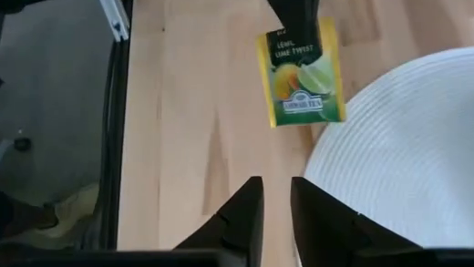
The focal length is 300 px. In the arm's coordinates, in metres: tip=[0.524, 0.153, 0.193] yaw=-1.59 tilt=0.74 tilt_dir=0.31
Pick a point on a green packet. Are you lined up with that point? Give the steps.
Green packet: at (299, 66)
Going straight down, the gripper lands at: (320, 219)
Error right in the picture ≈ 0.000 m
Error up in the picture ≈ 0.102 m
Picture right, in the arm's axes = (cos(yaw), sin(yaw)) = (cos(-1.59), sin(-1.59)) = (-0.019, -1.000)
Picture up, in the arm's axes = (-sin(yaw), cos(yaw)) = (1.000, -0.019)
Move = error right · picture right + error up · picture up = 0.000 · (-0.019, -1.000) + 0.102 · (1.000, -0.019) = (0.102, -0.002) m
Goal = tip + move = (0.524, 0.153) + (0.102, -0.002) = (0.626, 0.151) m
Distance to move = √(0.102² + (-0.002)²) = 0.102 m
Lined up (within 0.02 m)? 0.102 ≥ 0.02, so no
